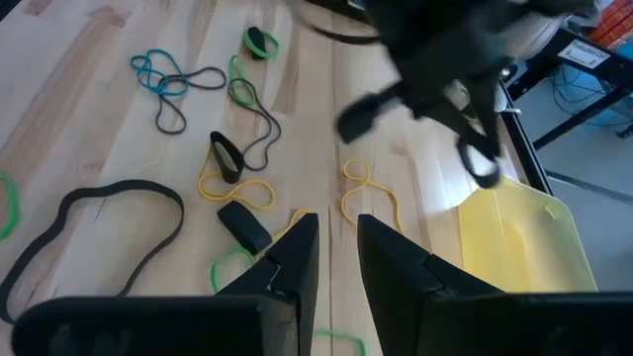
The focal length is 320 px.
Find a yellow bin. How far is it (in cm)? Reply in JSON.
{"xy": [521, 246], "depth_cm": 43.5}
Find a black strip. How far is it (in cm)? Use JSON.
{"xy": [135, 184], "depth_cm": 28.5}
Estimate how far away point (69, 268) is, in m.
0.239
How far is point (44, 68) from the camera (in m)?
0.314
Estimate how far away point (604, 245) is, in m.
1.997
